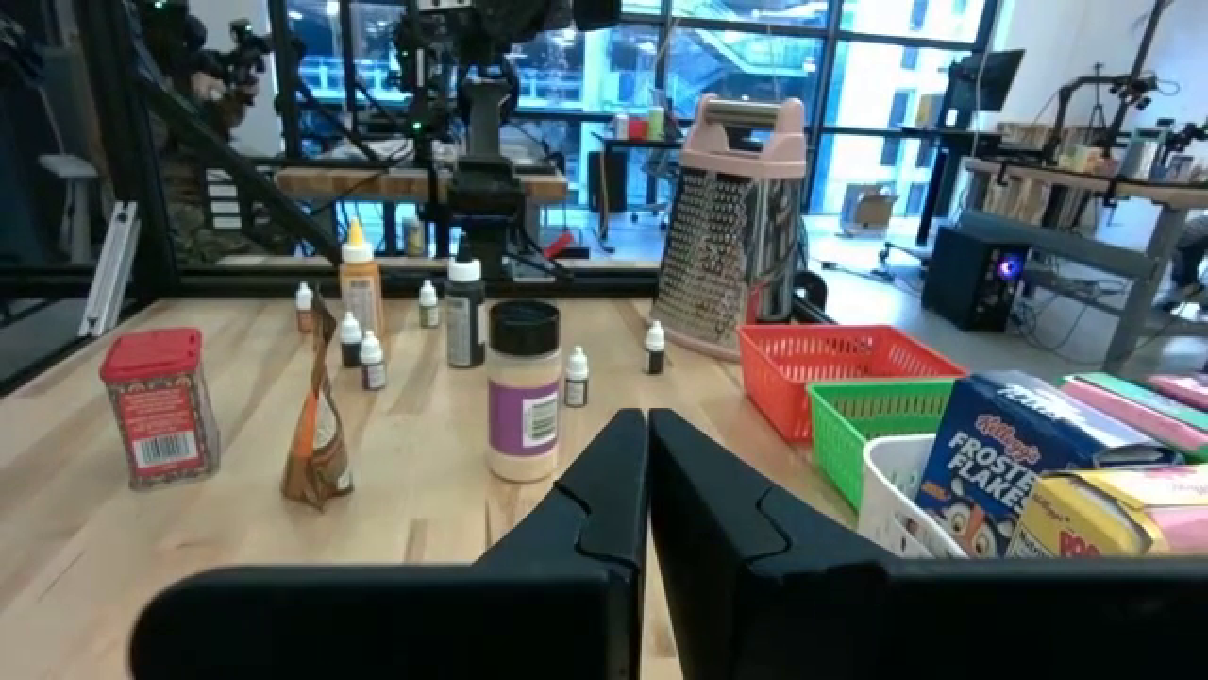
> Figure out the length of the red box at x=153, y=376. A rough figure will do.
9 cm end to end.
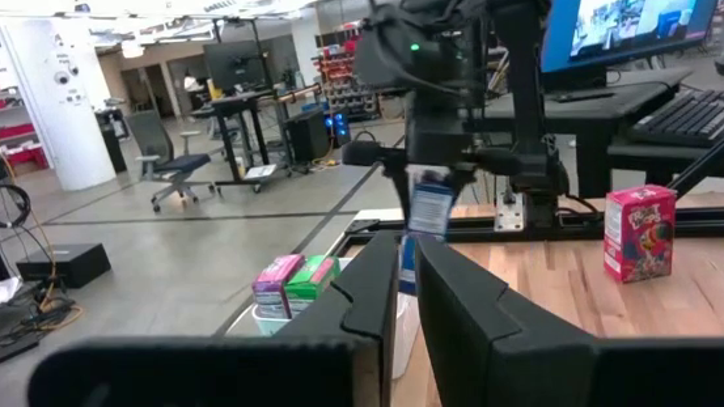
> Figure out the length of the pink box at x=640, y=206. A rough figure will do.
12 cm end to end.
